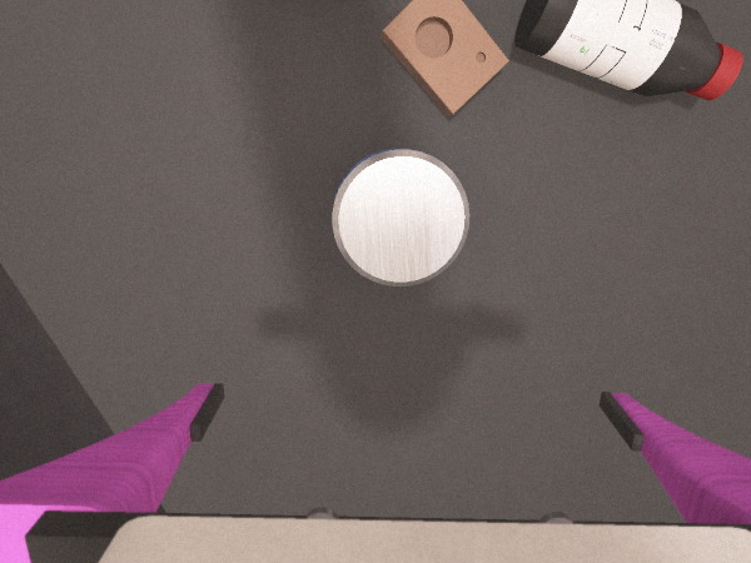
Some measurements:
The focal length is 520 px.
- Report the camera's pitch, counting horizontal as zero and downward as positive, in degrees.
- About 74 degrees.
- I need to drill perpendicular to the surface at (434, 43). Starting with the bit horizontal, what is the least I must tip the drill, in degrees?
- About 90 degrees.
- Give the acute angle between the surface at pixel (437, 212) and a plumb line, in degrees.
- About 90 degrees.
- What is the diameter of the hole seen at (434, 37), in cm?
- About 2cm.
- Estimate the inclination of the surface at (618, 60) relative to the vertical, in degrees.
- About 44 degrees.
